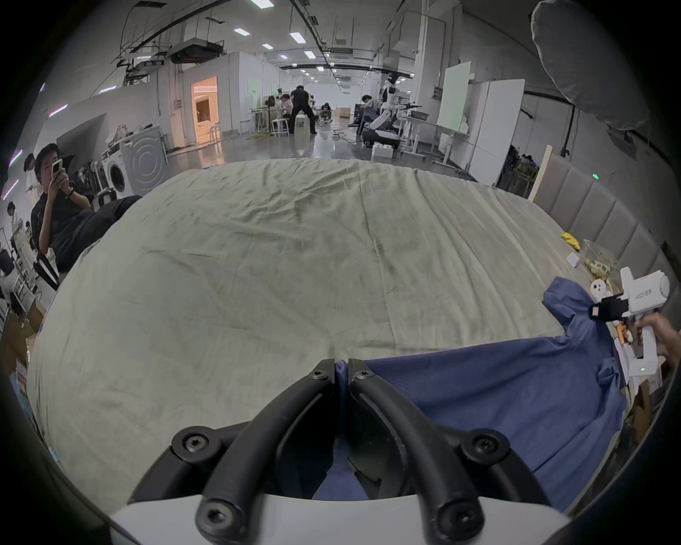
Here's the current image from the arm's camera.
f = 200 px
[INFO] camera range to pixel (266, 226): 357 millimeters
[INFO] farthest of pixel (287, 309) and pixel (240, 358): Pixel (287, 309)
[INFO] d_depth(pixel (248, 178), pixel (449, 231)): 159 millimeters
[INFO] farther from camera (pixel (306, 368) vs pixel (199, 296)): Pixel (199, 296)
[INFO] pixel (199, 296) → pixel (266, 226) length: 180 millimeters
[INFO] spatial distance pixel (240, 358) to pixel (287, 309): 80 millimeters
